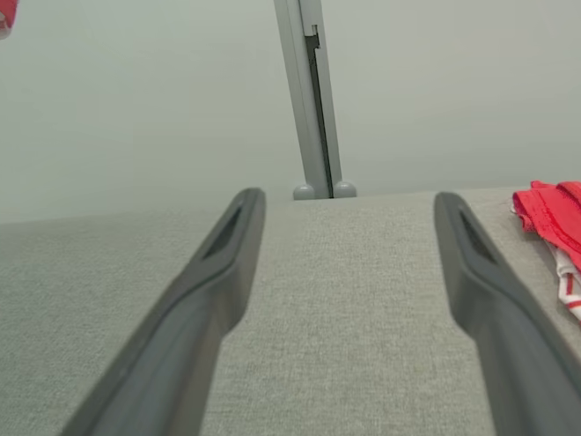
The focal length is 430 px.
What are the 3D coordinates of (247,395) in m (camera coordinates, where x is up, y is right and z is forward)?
(-0.094, -0.022, 0.241)

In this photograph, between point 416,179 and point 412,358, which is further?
point 416,179

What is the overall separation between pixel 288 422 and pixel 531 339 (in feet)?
0.595

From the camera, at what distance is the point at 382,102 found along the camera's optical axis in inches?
25.09

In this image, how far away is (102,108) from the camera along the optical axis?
2.431ft

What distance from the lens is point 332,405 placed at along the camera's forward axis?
225 millimetres

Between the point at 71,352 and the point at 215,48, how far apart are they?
19.26 inches

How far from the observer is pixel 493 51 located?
56.2cm

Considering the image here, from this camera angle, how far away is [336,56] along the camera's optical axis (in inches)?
24.30

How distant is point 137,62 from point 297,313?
55.5cm

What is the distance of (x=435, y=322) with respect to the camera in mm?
257

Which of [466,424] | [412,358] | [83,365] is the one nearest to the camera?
[466,424]

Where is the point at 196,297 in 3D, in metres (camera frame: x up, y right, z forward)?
(-0.014, -0.016, 0.079)

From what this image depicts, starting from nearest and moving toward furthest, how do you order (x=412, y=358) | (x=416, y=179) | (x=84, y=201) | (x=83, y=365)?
(x=412, y=358), (x=83, y=365), (x=416, y=179), (x=84, y=201)

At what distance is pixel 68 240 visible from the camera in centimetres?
45.4

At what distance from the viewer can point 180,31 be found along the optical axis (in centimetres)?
64.6

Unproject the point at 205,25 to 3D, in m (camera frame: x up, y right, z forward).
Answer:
(0.283, -0.125, 0.634)

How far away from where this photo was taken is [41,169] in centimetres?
83.3

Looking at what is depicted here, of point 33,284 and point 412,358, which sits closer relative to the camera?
point 412,358

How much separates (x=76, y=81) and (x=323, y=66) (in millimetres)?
402

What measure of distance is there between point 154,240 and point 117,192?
1.490ft

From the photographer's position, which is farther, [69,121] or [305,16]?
[69,121]

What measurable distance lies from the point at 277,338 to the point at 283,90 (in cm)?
47.5
